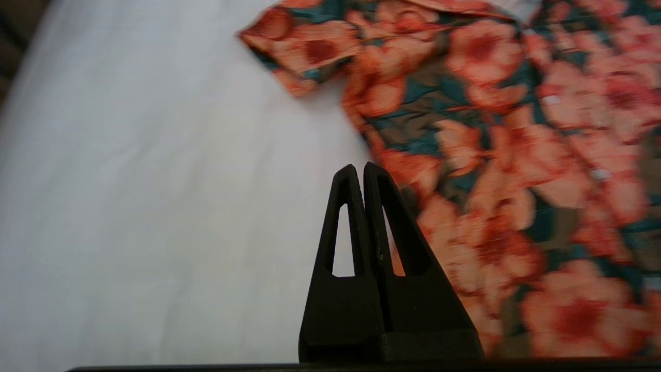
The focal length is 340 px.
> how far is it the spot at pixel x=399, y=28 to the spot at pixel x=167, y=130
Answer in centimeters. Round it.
Approximately 32 cm
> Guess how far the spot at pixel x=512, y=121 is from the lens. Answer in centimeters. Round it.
Approximately 39 cm
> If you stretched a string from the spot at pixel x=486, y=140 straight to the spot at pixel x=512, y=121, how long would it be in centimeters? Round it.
Approximately 5 cm
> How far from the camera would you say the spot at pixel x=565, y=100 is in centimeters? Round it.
Approximately 41 cm
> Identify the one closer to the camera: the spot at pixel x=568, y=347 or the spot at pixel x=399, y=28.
The spot at pixel x=568, y=347
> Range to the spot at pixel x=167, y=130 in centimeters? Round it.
Approximately 38 cm
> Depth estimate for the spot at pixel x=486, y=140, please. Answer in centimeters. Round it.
Approximately 37 cm
